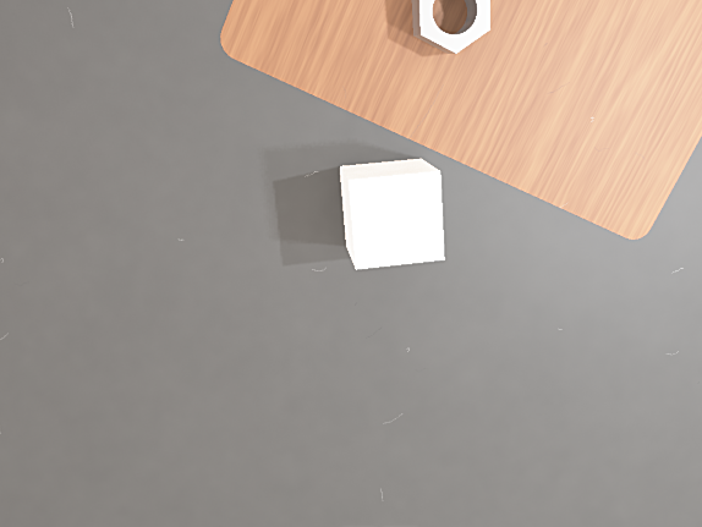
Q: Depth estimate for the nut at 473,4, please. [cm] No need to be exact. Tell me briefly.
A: Looking through the camera, the nut at 473,4 is about 38 centimeters away.
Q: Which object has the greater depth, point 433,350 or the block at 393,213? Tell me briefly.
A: Of point 433,350 and the block at 393,213, the more remote from the camera is point 433,350.
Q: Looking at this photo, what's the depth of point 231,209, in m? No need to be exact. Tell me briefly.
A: From the lens, point 231,209 is about 0.41 meters away.
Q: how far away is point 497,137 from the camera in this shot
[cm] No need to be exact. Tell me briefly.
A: The distance from the camera to point 497,137 is 42 centimeters.
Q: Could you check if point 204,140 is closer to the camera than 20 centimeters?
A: no
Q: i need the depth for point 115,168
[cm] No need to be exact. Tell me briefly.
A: Point 115,168 appears at a camera distance of 40 centimeters.
